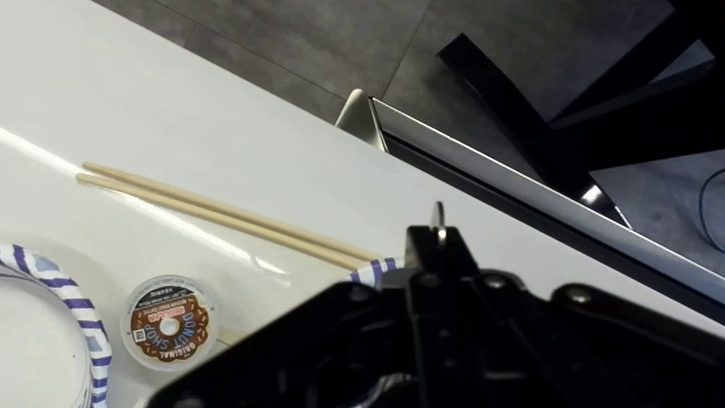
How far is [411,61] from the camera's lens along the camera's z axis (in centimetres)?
122.1

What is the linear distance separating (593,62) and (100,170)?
3.961ft

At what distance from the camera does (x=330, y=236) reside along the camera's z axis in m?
0.315

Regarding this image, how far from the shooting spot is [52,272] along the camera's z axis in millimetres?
261

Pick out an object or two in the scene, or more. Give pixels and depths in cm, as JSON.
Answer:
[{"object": "capsule", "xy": [169, 323], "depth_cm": 25.6}]

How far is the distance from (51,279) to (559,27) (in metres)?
1.245

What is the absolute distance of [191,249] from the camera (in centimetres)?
30.6

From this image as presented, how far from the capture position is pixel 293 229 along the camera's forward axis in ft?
1.022

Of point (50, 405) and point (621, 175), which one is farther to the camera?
point (621, 175)

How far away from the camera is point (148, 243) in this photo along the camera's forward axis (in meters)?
0.303

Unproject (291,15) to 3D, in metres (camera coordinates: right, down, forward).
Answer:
(-0.173, -0.452, 1.215)

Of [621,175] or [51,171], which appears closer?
[51,171]

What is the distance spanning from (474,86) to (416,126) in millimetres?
755

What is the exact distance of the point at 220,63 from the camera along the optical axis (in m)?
1.204

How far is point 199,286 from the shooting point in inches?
10.28

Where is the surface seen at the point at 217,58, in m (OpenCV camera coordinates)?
(-0.348, -0.349, 1.203)

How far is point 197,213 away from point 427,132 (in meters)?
0.170

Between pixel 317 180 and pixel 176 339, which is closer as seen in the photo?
pixel 176 339
